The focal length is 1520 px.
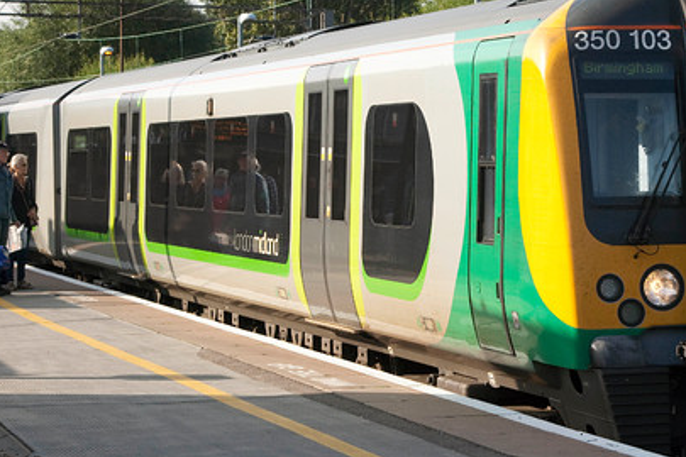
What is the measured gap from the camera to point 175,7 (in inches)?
3112

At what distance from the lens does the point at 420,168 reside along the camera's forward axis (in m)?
11.0

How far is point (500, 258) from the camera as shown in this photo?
32.2ft

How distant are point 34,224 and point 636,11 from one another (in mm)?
10750

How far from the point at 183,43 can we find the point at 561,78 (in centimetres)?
7174

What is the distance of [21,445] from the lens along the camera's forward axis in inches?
349

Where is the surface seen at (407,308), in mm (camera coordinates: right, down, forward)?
(479, 597, 11310)

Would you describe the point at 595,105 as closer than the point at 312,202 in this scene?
Yes

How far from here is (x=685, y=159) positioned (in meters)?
9.12

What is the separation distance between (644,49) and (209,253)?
7.79 metres

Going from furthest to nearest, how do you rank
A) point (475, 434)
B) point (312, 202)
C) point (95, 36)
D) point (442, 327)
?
point (95, 36)
point (312, 202)
point (442, 327)
point (475, 434)

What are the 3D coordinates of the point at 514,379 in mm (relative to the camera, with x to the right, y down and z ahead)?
(1148, 1018, 10188)

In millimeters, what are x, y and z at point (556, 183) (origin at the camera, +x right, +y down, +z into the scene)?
(1282, -269, 9079)

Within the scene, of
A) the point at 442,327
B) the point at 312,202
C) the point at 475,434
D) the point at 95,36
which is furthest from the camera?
the point at 95,36

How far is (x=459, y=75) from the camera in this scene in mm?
10476

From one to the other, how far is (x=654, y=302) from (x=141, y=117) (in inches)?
434

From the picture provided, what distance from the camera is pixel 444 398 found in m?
10.1

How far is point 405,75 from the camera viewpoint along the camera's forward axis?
11.4 meters

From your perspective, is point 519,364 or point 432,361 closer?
point 519,364

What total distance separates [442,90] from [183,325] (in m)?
4.93

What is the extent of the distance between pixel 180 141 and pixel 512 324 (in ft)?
27.4

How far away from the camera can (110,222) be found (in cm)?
2013

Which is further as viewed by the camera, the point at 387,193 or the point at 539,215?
the point at 387,193
